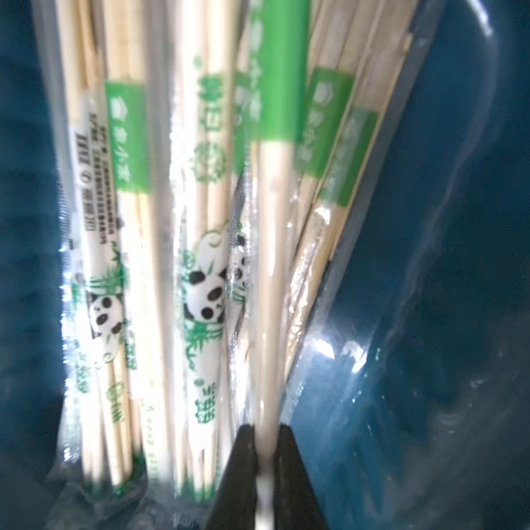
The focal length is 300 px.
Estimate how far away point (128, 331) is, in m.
0.11
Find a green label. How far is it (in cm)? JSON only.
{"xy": [126, 96], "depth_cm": 7.9}
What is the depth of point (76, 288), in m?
0.10
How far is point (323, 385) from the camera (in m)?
0.13
